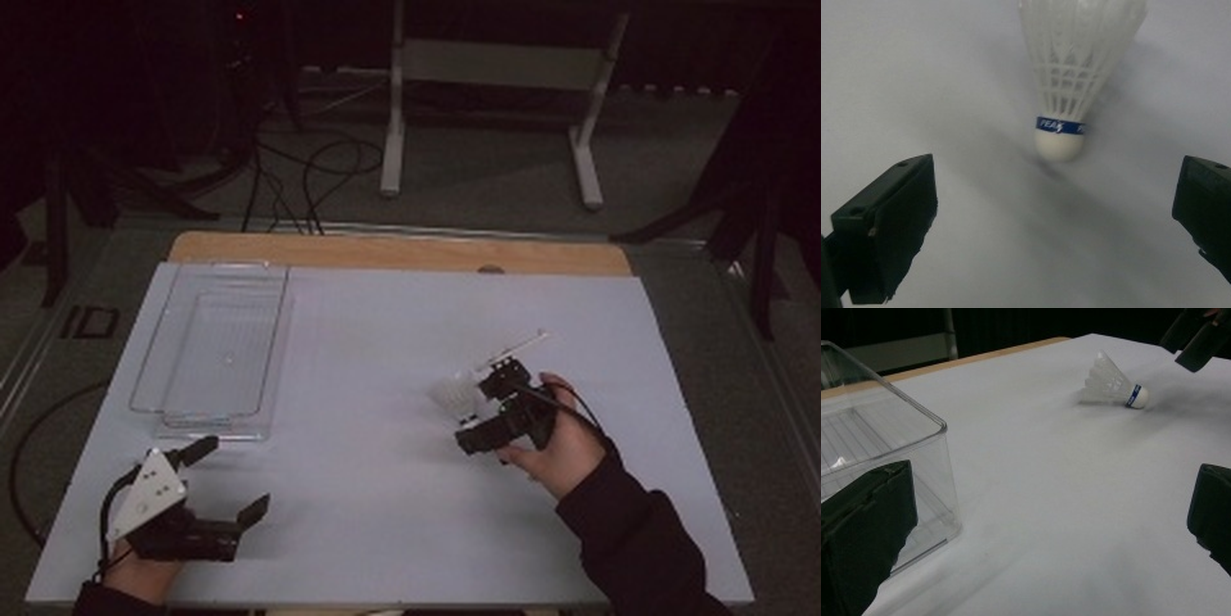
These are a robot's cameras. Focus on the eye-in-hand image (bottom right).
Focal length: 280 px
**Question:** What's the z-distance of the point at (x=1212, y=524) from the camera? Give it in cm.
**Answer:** 7.8

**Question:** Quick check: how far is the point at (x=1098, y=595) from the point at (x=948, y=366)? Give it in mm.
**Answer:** 467

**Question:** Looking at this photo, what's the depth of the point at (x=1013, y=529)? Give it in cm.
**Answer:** 19.0

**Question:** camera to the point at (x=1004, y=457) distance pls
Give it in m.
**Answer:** 0.256

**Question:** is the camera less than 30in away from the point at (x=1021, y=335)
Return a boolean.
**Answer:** False

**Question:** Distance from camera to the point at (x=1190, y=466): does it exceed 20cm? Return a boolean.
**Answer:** True

